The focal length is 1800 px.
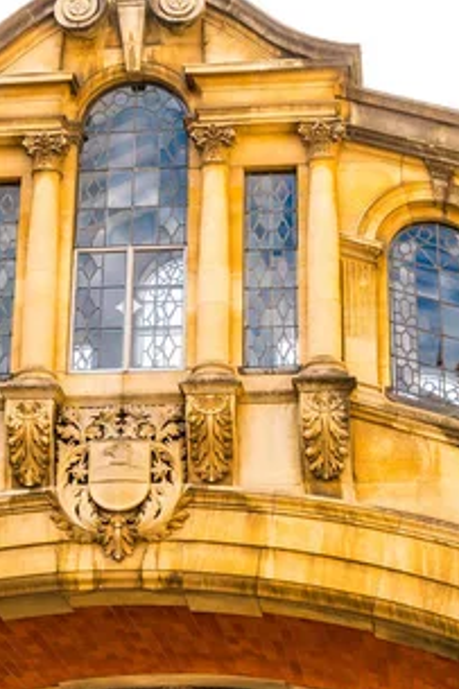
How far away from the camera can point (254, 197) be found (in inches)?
670

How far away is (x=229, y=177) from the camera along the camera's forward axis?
16.9 metres

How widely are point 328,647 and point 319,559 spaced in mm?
2439

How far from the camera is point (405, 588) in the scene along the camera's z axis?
15575 millimetres

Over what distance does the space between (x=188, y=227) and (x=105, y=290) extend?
988mm

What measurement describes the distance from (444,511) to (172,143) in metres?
4.42

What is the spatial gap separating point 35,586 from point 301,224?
13.4 ft

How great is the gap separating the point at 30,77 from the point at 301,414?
425 cm

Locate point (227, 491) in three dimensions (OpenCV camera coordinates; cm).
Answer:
(-2, 128, 1579)

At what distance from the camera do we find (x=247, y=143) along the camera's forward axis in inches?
670

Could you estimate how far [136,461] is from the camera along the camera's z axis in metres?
16.0

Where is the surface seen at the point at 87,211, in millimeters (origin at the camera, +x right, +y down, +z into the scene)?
(-1363, -1277, 17193)

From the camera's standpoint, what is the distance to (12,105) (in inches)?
677

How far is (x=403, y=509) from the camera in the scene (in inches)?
618

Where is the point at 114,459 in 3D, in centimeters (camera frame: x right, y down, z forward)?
(-102, 102, 1599)

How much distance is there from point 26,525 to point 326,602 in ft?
8.97

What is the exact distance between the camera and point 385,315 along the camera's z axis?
1656 centimetres

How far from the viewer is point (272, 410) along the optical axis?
16.1 m
